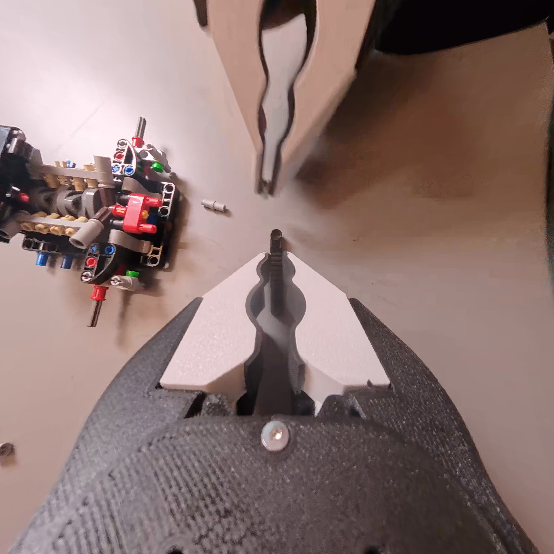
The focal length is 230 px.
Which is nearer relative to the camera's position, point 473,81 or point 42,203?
point 42,203

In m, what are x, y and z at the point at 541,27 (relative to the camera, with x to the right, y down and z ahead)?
(0.214, -0.202, 0.188)

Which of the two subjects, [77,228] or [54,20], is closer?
[77,228]

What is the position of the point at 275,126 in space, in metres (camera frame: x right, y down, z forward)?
(-0.001, -0.110, 0.170)

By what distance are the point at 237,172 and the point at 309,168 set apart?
51 mm

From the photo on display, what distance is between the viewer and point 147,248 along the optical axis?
0.144 metres

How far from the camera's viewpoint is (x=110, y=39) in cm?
17.8

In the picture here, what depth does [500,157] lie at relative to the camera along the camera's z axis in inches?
6.69

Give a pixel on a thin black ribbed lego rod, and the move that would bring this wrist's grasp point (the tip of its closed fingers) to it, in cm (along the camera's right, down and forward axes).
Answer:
(275,239), offset (-0.1, -1.0, 0.1)

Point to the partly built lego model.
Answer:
[99,215]

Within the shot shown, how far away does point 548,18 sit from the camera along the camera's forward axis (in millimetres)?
188

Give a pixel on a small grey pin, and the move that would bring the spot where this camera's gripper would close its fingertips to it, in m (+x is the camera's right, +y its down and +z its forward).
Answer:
(213, 205), offset (-0.042, -0.033, 0.002)

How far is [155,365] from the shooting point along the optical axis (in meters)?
0.069

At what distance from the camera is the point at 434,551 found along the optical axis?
37 mm

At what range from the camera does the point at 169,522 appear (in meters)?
0.039

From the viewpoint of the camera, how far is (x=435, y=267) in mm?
156

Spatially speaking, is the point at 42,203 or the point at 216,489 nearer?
the point at 216,489

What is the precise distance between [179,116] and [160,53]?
5.7 cm

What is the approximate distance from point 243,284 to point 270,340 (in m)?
0.058

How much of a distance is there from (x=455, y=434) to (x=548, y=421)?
0.162 meters
